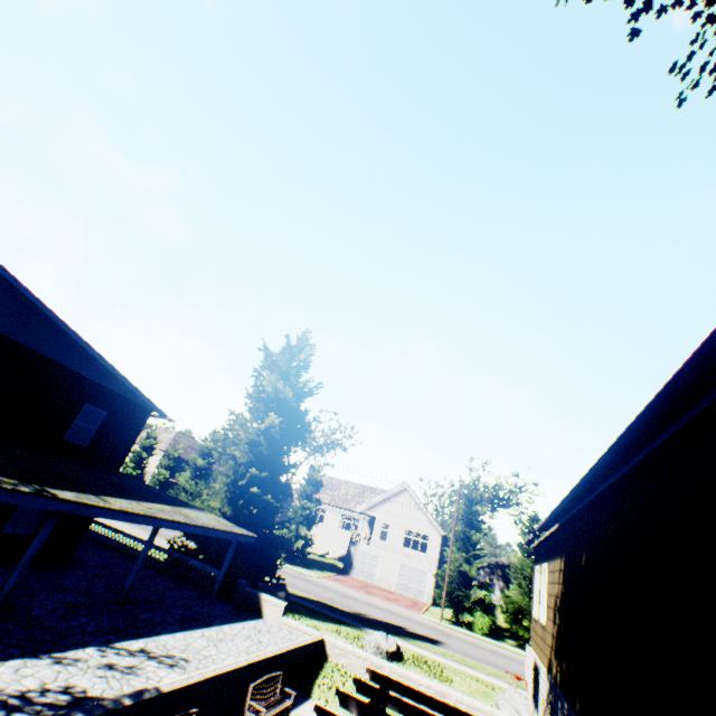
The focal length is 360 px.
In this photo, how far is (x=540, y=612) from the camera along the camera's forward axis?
11227 millimetres

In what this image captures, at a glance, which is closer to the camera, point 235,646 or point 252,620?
point 235,646

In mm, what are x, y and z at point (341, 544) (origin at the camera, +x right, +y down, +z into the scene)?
(-2125, 24406, 46906)

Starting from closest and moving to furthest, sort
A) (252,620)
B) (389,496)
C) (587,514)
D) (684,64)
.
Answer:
(587,514)
(684,64)
(252,620)
(389,496)

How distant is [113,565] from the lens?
17.1m

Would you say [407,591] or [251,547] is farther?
[407,591]

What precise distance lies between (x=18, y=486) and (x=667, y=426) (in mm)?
13194

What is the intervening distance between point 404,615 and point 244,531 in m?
18.2

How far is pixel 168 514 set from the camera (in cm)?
1377

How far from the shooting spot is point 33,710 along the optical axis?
20.8 ft

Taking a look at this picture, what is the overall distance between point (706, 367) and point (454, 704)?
16201mm

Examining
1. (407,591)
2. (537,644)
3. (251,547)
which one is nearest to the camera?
(537,644)

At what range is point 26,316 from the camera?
12977mm

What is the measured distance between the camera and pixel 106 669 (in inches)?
327

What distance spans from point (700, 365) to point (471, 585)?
124ft

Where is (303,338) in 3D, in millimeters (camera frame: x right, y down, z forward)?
(-3450, -1245, 22766)

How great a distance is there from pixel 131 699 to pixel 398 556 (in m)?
37.4

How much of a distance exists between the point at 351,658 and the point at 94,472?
12.6 meters

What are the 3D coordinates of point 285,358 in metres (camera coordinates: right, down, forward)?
(-4.41, 0.03, 21.88)

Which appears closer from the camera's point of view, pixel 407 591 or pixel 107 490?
pixel 107 490

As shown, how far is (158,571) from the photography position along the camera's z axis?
60.0ft

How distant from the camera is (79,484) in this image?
1172 cm

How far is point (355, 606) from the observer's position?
2556 cm
